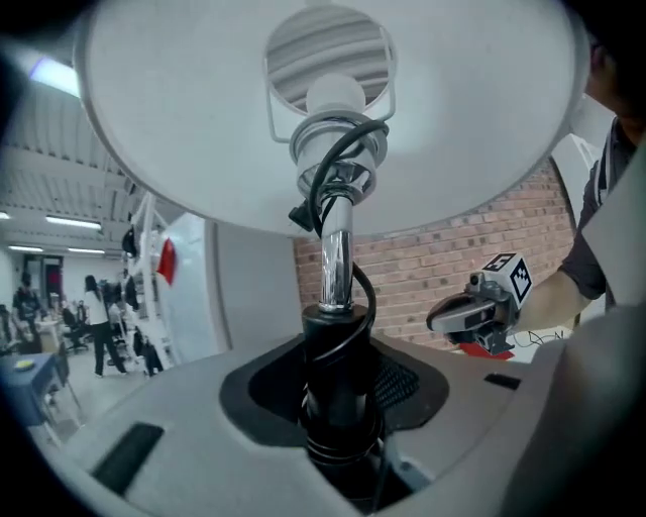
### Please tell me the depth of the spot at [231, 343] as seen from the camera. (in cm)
39.3

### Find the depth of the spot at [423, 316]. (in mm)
718

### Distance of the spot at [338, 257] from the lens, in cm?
7.8

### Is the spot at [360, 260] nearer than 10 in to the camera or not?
No.

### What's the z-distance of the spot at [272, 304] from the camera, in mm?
620

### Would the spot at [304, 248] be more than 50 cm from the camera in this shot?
Yes.

